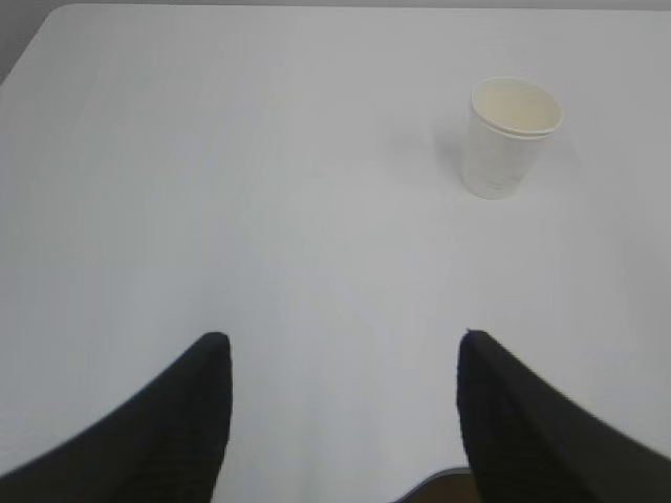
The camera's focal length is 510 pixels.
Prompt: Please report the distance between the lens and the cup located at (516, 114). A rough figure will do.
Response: ~18 in.

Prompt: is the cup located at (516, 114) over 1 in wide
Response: Yes.

